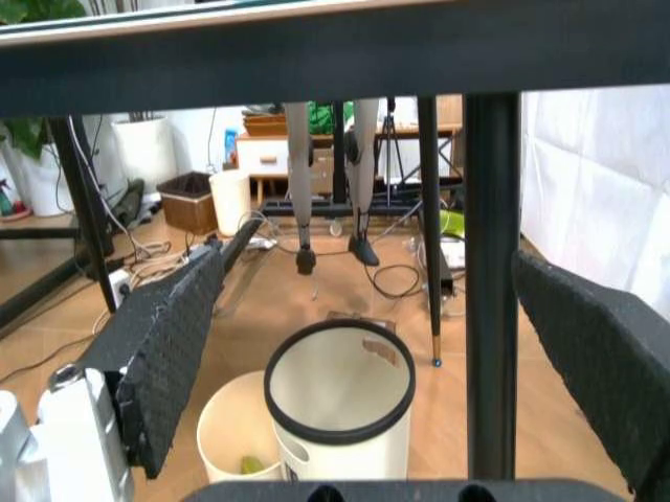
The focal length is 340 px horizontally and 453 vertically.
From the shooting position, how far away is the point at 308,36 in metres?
0.213

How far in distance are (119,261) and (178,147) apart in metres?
1.095

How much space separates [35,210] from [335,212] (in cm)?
237.8

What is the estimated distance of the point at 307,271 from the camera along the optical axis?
1375 mm

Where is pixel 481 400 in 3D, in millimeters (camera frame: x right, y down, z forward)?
(156, 114, 351)

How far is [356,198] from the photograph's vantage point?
4.372 feet

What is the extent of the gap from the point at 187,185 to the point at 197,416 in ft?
5.887

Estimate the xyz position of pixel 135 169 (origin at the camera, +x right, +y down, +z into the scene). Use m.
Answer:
(-1.427, -0.457, 2.447)

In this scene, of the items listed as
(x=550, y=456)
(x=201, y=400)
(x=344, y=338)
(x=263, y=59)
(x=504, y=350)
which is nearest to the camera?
(x=263, y=59)

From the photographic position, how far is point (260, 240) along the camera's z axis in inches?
81.77

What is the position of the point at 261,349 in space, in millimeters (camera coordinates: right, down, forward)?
(-272, 278, 1307)

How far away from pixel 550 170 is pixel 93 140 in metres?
3.201

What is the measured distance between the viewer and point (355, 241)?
4.641 ft

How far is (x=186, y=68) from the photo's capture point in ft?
0.770

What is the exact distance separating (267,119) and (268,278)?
3.344 feet

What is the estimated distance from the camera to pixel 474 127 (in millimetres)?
280

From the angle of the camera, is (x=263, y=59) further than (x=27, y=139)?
No

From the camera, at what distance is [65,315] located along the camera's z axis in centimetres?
153.2

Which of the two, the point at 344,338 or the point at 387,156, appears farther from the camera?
the point at 387,156

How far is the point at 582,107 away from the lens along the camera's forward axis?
1.268 m

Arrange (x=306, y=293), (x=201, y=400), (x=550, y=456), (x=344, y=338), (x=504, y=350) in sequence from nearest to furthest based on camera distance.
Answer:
(x=504, y=350) → (x=344, y=338) → (x=550, y=456) → (x=201, y=400) → (x=306, y=293)

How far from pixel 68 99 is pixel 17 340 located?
1.629 meters
